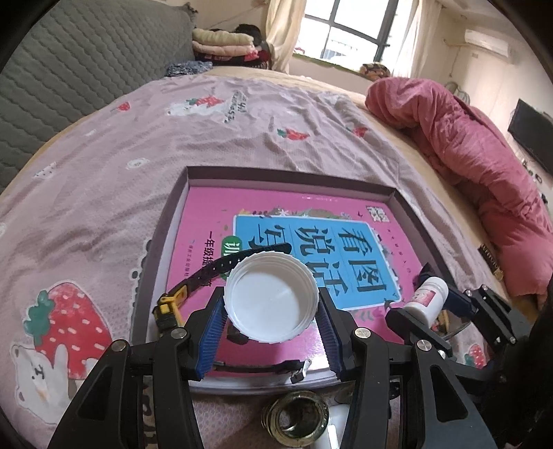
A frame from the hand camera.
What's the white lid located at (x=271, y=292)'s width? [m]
0.051 m
